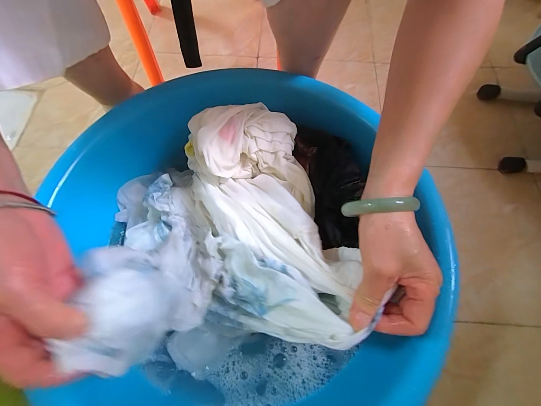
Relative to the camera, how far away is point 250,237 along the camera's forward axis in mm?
286

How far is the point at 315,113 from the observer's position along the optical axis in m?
0.377

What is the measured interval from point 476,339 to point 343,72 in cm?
60.7

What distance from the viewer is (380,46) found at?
63.7cm

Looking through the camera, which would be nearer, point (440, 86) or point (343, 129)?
point (440, 86)

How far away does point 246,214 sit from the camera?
298 millimetres

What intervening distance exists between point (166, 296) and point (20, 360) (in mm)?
101

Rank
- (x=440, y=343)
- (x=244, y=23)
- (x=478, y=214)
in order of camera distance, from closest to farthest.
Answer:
1. (x=440, y=343)
2. (x=478, y=214)
3. (x=244, y=23)

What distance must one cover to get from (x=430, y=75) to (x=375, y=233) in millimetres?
143

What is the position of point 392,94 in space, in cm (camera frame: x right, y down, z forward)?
(11.8, -10.4, 23.6)

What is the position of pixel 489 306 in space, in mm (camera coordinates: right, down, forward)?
(393, 184, 440)

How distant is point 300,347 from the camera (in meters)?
0.318

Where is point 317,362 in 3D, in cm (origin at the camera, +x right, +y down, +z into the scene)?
(6.1, 20.4, 31.3)

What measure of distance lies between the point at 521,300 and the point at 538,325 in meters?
0.039

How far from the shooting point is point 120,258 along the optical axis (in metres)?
0.215

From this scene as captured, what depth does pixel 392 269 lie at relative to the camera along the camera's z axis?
0.197 m

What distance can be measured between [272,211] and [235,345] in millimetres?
184

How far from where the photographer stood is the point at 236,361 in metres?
0.313

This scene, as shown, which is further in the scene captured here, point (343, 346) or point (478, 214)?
point (478, 214)

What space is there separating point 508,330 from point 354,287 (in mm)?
399

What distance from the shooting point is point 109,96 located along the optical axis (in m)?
0.393

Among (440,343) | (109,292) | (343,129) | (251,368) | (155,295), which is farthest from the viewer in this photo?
(343,129)

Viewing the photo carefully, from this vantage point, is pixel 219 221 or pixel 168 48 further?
pixel 168 48
